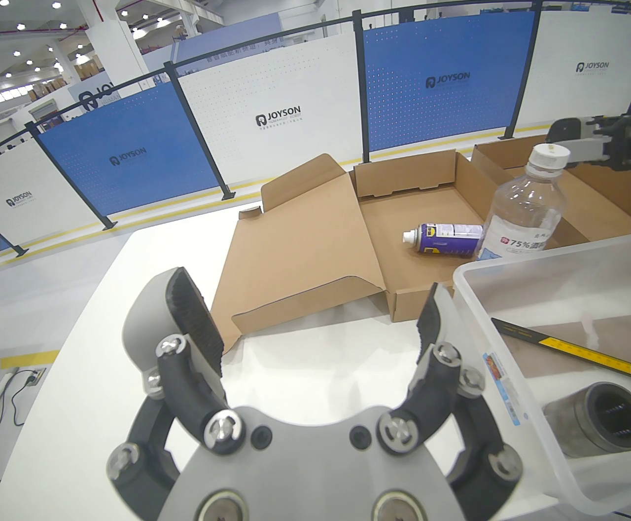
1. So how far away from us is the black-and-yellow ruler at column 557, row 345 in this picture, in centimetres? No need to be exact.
Approximately 24 cm.
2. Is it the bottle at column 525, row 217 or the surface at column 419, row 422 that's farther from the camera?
The bottle at column 525, row 217 is the more distant one.
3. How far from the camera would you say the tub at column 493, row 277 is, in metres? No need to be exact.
The tub at column 493, row 277 sits about 0.23 m away.
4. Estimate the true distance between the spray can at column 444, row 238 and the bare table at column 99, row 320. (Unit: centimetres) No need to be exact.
Approximately 61 cm.
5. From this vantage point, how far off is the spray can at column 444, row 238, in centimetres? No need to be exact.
It's about 34 cm away.
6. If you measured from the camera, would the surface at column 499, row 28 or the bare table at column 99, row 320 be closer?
The bare table at column 99, row 320 is nearer.
